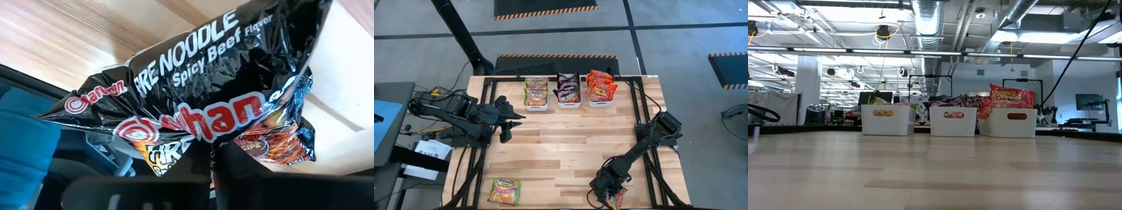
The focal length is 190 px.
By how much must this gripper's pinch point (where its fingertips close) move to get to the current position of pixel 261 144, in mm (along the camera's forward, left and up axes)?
(7, -33, -5)

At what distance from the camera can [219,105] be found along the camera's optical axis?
0.256 ft

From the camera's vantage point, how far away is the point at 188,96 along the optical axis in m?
0.081

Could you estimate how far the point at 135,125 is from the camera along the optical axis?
0.333 ft

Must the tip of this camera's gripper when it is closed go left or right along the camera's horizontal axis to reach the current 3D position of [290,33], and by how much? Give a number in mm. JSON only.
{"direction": "right", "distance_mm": 22}

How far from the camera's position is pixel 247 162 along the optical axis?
0.069 metres

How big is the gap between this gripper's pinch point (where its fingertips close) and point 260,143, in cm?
3.3

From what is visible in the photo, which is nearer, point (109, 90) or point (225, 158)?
point (225, 158)

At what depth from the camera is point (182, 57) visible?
0.077 metres

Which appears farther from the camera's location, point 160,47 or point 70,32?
point 70,32

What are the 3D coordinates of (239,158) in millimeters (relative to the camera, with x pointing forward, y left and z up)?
(71, -18, -19)

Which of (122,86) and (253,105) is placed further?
(122,86)

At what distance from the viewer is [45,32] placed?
107 mm

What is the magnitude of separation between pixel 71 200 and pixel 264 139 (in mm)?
102

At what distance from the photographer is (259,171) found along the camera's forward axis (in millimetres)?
62

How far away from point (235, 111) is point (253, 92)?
0.035 ft

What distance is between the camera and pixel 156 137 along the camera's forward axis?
0.104m

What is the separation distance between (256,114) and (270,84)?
0.044ft

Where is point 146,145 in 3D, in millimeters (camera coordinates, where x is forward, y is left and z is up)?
(110, 25, -22)

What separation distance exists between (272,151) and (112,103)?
0.329 feet

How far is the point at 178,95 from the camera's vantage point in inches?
3.27

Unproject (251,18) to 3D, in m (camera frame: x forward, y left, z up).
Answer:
(0.064, -0.021, 0.030)
